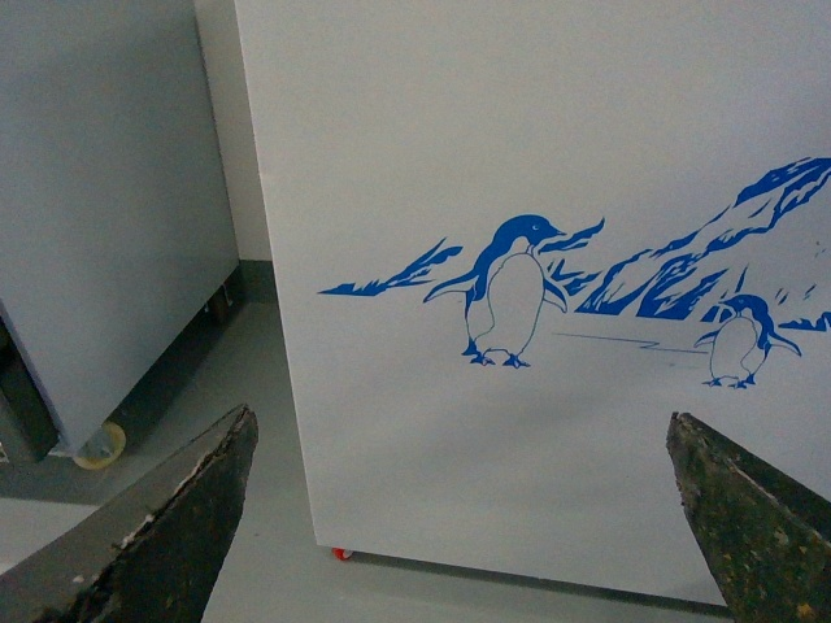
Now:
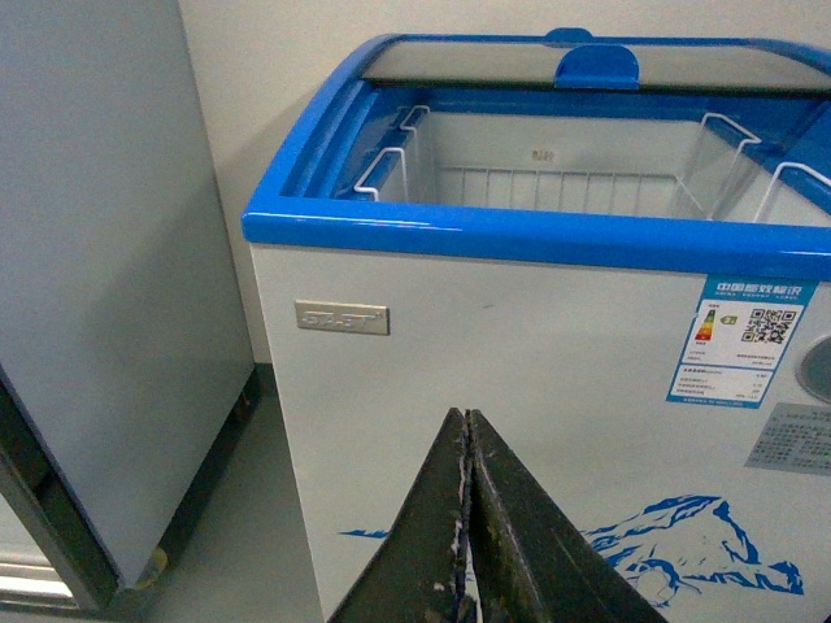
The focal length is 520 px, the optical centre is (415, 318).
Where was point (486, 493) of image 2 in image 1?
on the gripper
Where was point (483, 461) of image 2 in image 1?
on the gripper
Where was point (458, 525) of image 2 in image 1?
on the gripper
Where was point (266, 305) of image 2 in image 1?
[280, 279]
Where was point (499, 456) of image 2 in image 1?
on the gripper
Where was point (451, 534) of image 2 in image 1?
on the gripper
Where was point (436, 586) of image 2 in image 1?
on the gripper
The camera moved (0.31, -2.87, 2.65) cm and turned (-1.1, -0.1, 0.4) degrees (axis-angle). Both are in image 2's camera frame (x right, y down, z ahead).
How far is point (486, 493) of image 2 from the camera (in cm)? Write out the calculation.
In image 1: it moves with the camera, so can't triangulate
Depth ~ 7.8 cm
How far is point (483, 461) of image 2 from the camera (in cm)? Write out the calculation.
In image 1: it moves with the camera, so can't triangulate
Depth ~ 8.1 cm
